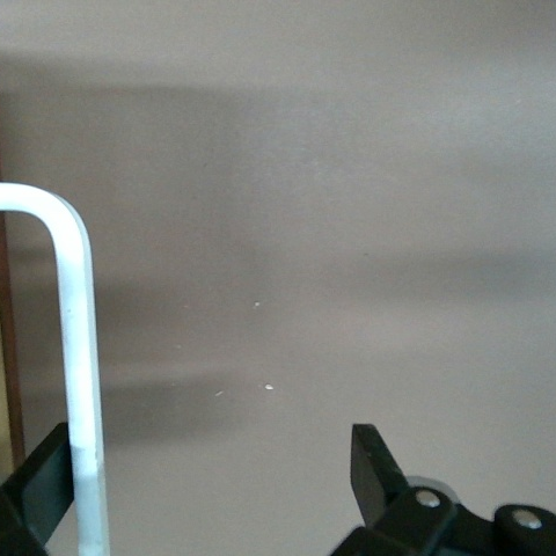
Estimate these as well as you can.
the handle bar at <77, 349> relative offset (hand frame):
left: 0.04 m; up: 0.05 m; back: 0.04 m
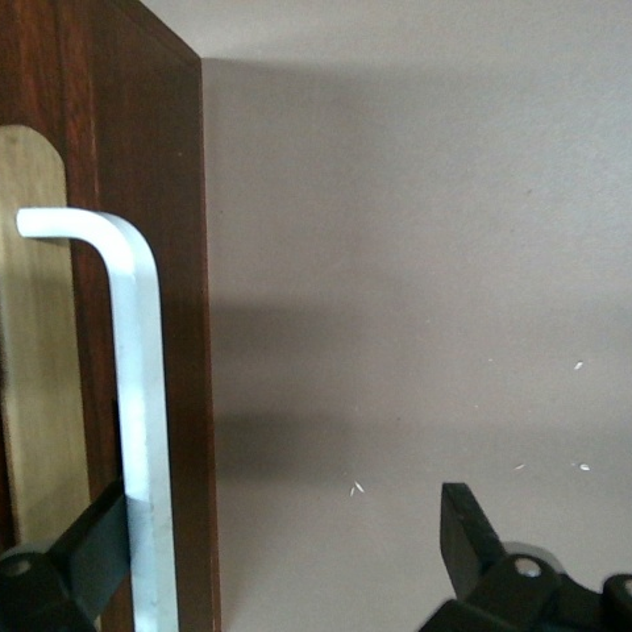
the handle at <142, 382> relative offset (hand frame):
left: 0.03 m; up: 0.05 m; back: 0.03 m
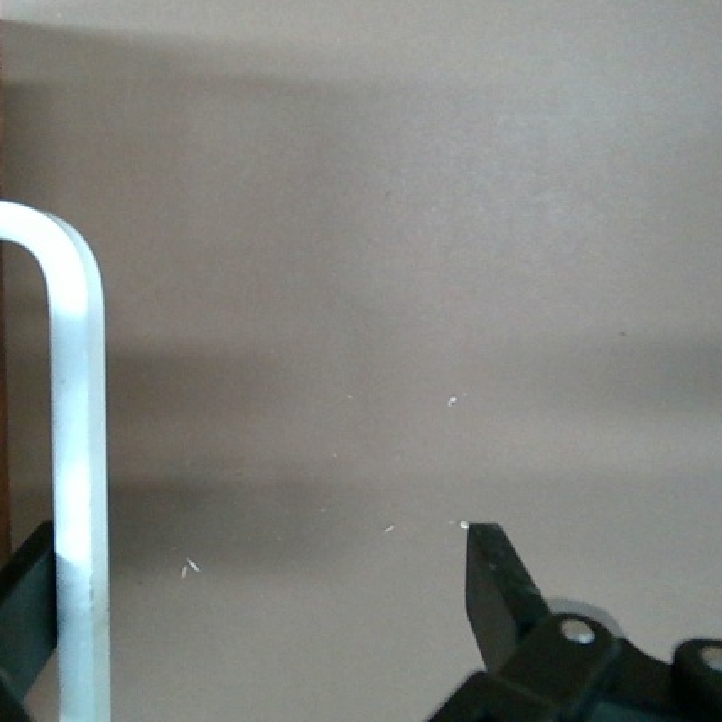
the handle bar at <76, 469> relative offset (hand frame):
left: 0.04 m; up: 0.04 m; back: 0.03 m
